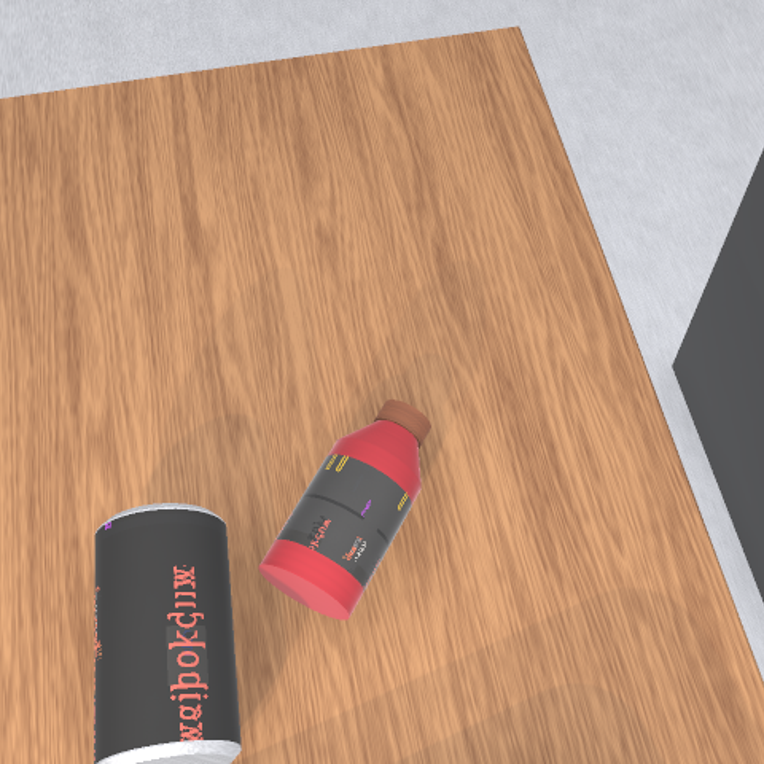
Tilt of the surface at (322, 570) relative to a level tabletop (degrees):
19
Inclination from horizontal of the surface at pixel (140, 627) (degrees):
7
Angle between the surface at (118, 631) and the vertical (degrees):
62
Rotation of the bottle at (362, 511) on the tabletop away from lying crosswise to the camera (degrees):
62
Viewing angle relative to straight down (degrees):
29
